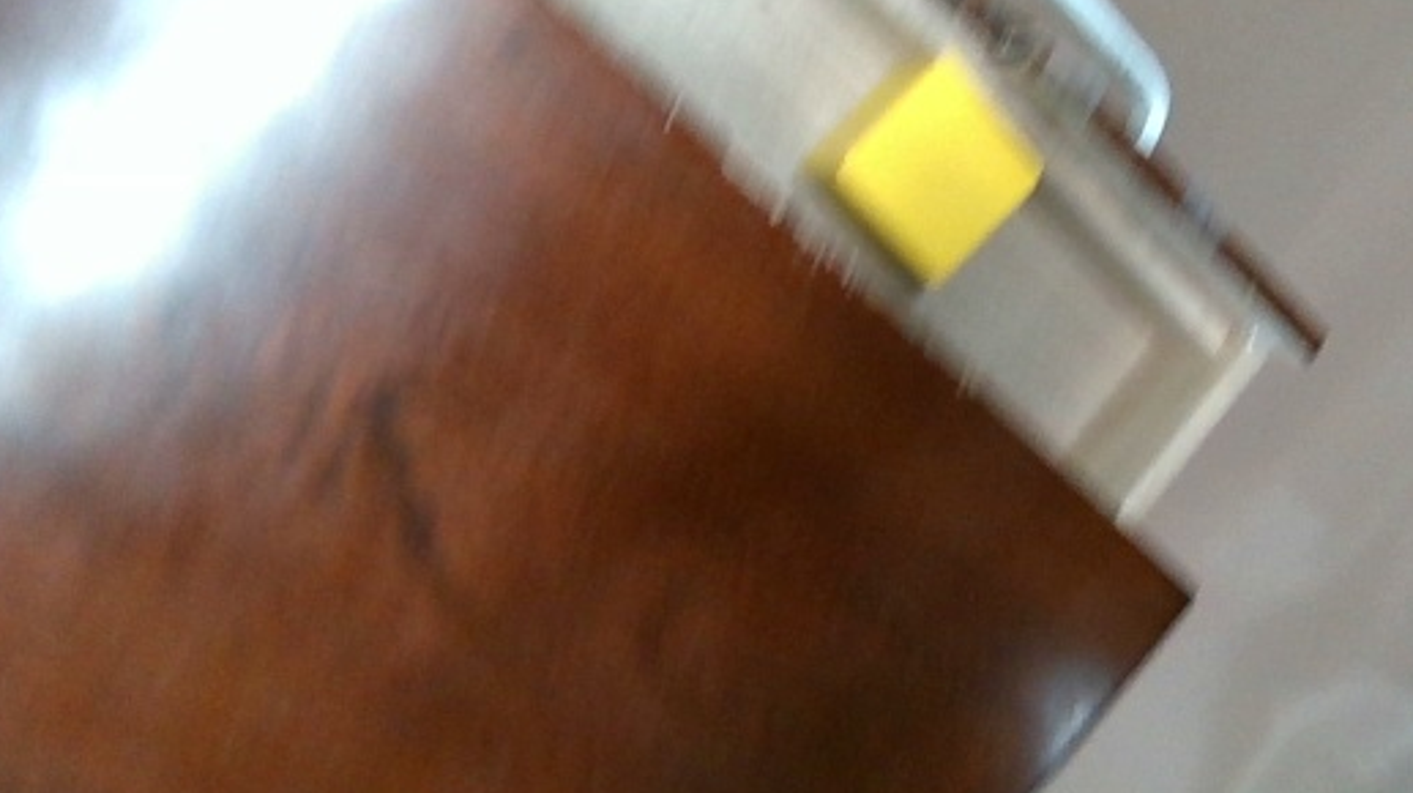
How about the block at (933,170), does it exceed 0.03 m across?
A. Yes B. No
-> A. Yes
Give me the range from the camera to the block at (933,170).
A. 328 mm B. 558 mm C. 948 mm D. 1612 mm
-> A. 328 mm
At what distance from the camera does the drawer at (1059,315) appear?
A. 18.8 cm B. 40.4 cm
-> B. 40.4 cm
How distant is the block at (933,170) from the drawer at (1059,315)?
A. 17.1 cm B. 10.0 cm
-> B. 10.0 cm
